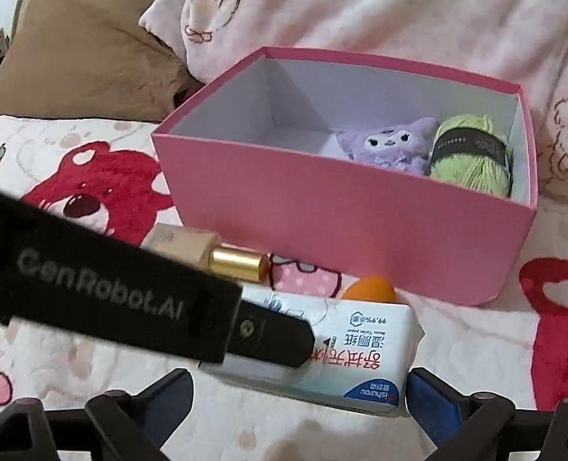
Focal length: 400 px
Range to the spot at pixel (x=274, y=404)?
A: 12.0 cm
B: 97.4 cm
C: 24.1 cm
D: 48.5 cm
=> C
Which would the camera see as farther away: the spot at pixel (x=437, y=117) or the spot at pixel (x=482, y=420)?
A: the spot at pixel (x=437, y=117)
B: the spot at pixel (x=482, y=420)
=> A
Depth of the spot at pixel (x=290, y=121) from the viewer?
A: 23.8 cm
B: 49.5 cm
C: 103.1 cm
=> B
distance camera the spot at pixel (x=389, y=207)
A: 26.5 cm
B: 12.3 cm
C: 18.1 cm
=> A
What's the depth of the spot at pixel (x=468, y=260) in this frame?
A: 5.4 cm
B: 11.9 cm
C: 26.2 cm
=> C
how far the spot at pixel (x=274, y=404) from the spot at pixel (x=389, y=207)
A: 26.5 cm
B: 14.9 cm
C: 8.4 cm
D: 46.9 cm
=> B
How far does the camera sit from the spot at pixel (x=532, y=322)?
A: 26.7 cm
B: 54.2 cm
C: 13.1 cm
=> A
